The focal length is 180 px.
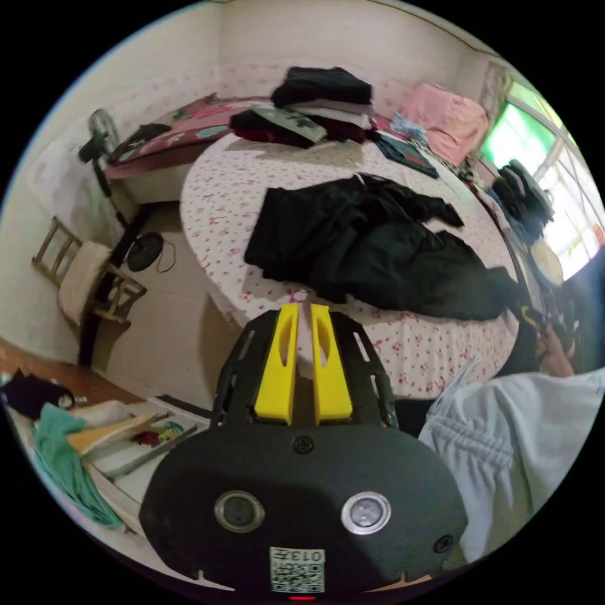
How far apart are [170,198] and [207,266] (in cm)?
163.2

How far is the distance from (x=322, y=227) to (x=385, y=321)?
0.19 meters

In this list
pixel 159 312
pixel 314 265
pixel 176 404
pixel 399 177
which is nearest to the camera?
pixel 314 265

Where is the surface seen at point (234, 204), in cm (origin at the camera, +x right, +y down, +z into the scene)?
(-16.3, -23.1, 34.4)

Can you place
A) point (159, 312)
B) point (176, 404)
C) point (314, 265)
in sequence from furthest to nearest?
point (159, 312), point (176, 404), point (314, 265)

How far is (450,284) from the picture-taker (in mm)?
334

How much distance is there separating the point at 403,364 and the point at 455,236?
43.9 centimetres

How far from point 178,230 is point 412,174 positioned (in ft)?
6.02

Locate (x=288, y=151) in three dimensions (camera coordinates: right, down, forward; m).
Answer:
(-0.059, -0.524, 0.464)

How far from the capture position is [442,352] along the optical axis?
281 mm

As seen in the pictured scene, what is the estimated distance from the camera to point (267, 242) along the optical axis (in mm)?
256

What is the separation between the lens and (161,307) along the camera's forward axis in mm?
1097

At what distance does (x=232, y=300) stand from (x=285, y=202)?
0.603ft

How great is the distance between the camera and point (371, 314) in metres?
0.29

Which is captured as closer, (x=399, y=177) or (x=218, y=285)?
(x=218, y=285)

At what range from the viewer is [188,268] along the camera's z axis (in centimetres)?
122.5

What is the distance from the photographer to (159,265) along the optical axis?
120.0 centimetres

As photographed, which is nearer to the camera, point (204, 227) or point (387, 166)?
point (204, 227)

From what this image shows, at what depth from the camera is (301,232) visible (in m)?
0.25

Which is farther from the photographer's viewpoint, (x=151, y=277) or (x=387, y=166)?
(x=151, y=277)

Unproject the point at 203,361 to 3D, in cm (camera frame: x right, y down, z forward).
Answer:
(-68.1, 36.0, 102.7)

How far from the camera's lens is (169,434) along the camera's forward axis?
0.40 metres

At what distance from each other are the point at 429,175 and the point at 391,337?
835 millimetres
